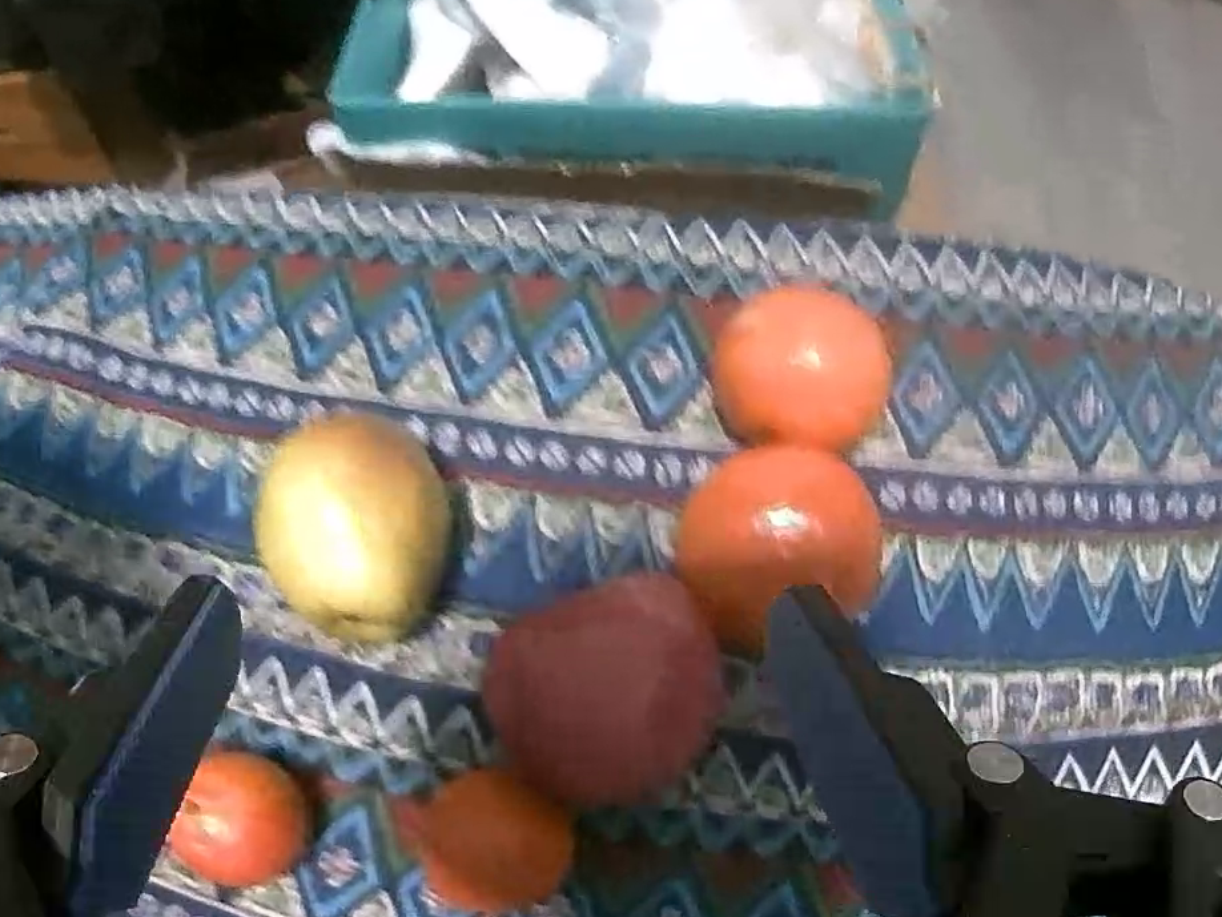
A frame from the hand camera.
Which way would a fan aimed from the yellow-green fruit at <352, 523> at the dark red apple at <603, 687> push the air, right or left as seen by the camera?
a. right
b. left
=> a. right
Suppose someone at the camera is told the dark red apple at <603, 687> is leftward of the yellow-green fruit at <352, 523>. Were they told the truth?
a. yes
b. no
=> b. no
